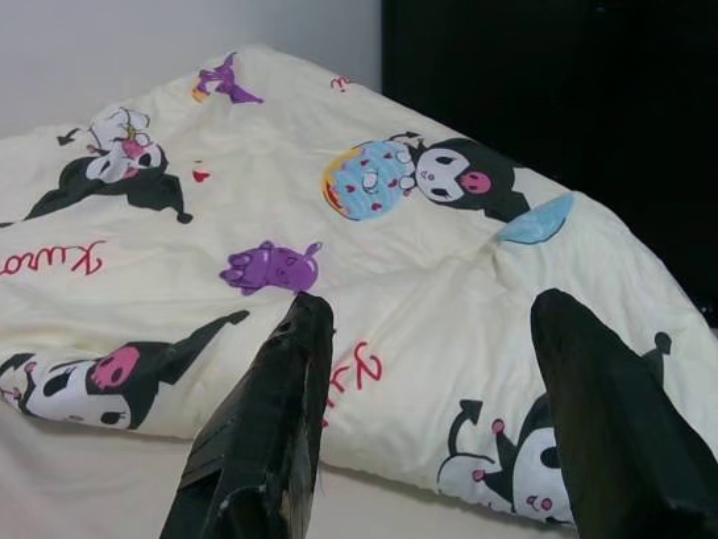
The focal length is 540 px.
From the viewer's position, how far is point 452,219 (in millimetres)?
647

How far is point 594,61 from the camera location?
0.941 metres

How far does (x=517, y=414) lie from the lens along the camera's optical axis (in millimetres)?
407

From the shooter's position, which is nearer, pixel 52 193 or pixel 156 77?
pixel 52 193

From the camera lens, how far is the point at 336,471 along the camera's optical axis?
472 mm

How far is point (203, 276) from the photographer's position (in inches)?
23.02

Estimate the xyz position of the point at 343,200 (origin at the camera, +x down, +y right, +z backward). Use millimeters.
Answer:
(-86, -20, -680)

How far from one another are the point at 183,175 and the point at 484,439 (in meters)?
0.508

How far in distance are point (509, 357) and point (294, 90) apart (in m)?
0.590

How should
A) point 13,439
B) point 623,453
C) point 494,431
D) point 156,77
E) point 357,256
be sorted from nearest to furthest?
point 623,453 < point 494,431 < point 13,439 < point 357,256 < point 156,77

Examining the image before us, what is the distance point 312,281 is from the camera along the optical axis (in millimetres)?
583

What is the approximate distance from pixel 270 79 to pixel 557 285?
1.932 feet

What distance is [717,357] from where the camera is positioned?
0.439 m

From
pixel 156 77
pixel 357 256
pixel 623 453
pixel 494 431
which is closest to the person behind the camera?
pixel 623 453

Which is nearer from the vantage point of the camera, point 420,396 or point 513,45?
point 420,396

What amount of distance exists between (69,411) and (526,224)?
448 mm

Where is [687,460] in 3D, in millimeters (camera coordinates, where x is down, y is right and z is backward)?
(23, 40, -65)

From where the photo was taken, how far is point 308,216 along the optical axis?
0.660 meters

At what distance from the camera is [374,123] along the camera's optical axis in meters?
0.790

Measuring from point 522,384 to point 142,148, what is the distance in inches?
22.91

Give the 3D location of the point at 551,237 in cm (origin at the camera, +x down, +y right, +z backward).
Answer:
(-3.0, 18.4, -51.3)

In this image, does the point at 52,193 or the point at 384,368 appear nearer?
the point at 384,368

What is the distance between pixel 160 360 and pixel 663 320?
422 millimetres
